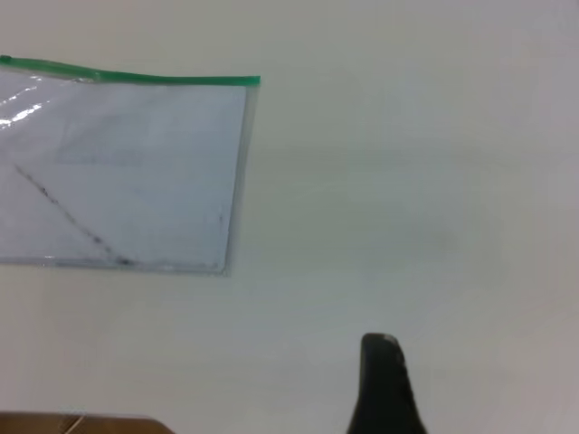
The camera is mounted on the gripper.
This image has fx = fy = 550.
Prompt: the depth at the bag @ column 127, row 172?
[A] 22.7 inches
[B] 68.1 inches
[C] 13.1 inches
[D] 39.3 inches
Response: A

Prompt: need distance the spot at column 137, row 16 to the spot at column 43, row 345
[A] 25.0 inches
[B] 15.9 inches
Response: B

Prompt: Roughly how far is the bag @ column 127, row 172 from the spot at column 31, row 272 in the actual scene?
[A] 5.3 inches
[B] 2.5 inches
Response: A

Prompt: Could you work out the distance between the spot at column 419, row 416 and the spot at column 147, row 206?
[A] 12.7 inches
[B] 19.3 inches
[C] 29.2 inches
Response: A

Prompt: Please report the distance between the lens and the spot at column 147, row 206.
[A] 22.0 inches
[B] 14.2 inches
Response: A

